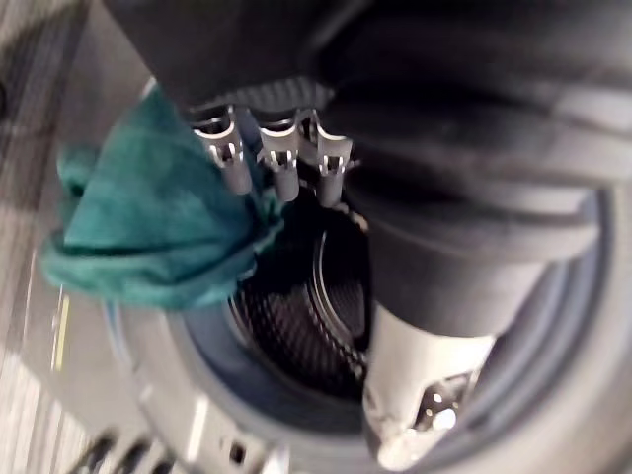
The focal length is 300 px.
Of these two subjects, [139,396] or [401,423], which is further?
[139,396]

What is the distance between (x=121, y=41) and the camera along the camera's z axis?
337 mm

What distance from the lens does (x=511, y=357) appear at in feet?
0.575

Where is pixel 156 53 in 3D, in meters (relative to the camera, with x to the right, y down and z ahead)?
(-0.037, -0.042, 0.065)

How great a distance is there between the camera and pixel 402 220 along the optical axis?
2.55 inches

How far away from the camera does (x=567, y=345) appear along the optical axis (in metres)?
0.166

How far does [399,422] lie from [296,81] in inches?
4.03

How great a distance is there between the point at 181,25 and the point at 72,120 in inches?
17.72

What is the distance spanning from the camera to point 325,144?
5.17 inches

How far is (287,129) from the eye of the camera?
12.8 cm

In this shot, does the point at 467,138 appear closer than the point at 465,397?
Yes

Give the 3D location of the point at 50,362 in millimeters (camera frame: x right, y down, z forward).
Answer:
(-363, 157, 392)

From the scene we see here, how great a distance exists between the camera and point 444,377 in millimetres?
83

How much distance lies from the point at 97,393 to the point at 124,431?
0.061 m

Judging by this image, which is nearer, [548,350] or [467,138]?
[467,138]

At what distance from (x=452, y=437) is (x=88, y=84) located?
0.523 m

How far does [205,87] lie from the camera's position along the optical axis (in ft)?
0.231

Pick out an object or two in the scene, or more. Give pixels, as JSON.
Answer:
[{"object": "drum", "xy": [297, 315]}]
